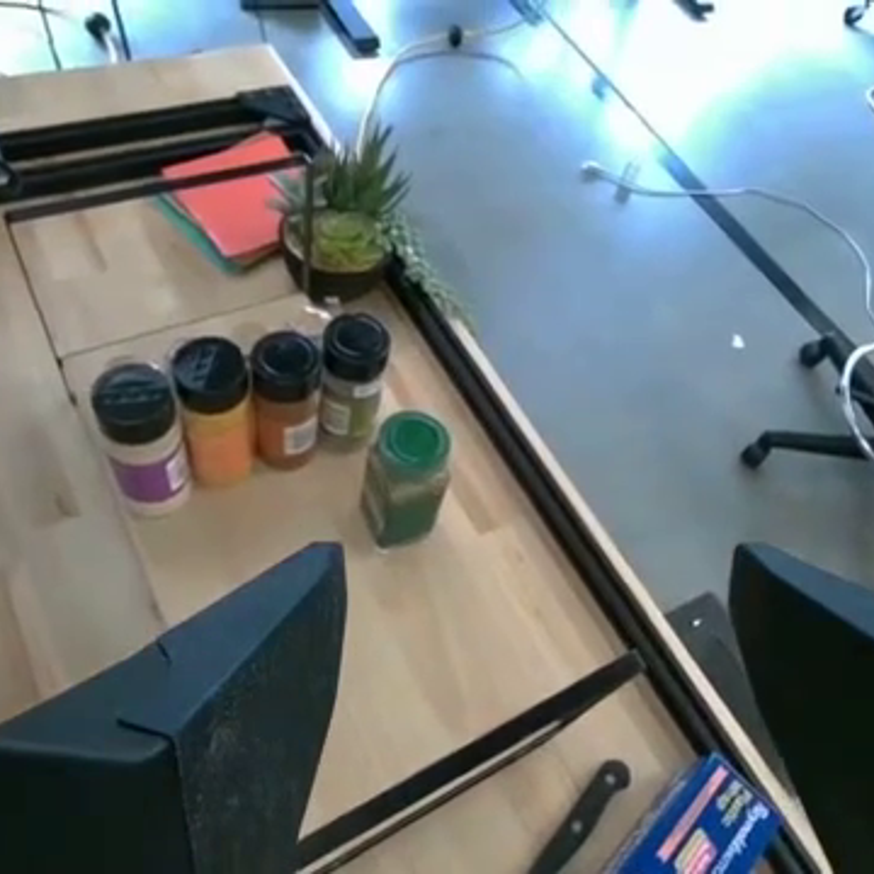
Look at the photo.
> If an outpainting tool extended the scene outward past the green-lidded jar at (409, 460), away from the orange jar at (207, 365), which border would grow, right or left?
right
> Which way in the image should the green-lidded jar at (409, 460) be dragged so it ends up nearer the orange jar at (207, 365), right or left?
left
